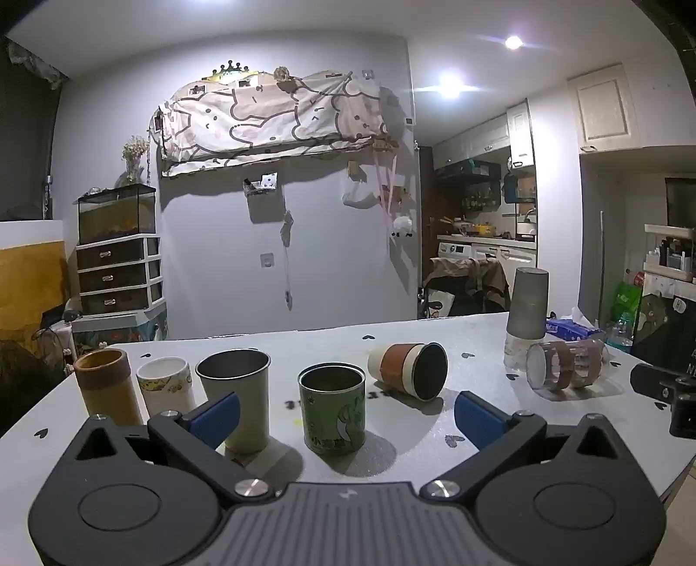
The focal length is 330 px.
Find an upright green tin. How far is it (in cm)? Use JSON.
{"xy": [332, 409], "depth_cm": 31.6}
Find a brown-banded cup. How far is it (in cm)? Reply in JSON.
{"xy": [409, 370], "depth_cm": 41.2}
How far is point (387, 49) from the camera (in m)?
1.12
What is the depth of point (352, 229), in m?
1.31
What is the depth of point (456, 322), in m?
0.79
